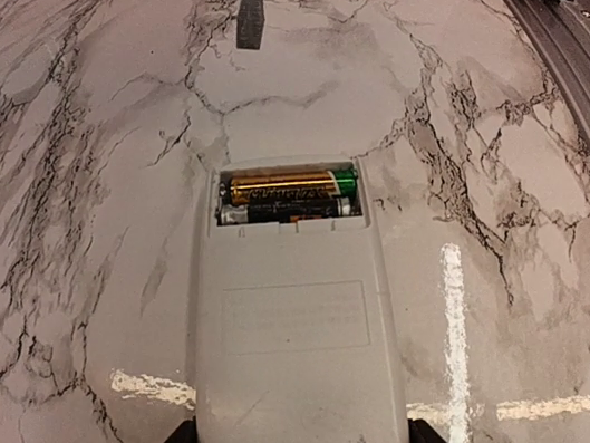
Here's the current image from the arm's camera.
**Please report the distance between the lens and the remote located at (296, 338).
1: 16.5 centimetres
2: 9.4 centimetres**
2

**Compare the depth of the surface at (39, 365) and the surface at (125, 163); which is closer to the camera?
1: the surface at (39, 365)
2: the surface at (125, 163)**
1

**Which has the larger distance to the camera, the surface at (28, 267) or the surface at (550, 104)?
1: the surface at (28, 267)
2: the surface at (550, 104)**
2

